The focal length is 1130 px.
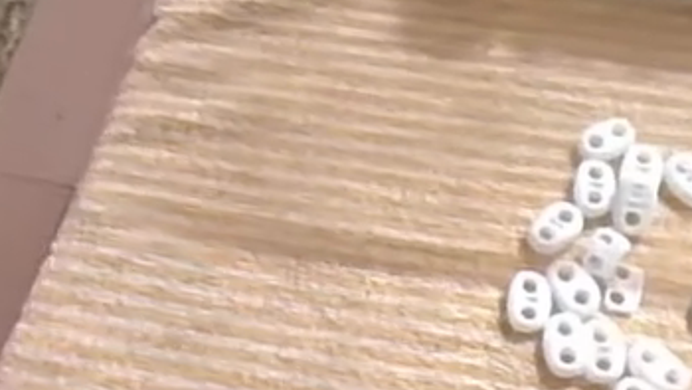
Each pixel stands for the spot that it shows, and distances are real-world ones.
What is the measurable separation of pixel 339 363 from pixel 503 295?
0.208 feet

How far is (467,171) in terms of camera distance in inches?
16.90

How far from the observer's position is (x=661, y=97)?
17.46 inches

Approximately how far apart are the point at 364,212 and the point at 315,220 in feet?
0.061

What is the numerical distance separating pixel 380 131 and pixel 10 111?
695 millimetres

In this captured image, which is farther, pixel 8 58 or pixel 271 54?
pixel 8 58

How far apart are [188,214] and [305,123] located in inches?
2.28

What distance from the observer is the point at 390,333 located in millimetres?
403

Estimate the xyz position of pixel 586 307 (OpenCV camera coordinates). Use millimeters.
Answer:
(85, 40, 401)

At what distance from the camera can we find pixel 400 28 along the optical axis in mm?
460

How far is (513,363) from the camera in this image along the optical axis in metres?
0.397

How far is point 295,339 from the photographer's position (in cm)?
40.2

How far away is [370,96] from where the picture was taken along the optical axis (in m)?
0.445

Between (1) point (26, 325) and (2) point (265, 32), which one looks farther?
(2) point (265, 32)

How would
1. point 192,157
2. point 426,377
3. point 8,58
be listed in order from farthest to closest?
point 8,58
point 192,157
point 426,377

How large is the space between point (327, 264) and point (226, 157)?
0.198ft

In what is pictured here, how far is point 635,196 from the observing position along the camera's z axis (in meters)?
0.416

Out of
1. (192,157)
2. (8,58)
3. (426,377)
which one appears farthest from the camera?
(8,58)

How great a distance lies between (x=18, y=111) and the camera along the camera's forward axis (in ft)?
3.468

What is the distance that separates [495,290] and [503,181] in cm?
4.4

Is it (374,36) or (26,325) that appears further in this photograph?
(374,36)

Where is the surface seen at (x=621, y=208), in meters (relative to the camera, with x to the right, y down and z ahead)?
(0.101, 0.005, 0.416)

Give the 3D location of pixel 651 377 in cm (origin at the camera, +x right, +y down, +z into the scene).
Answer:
(10.4, 6.2, 38.8)
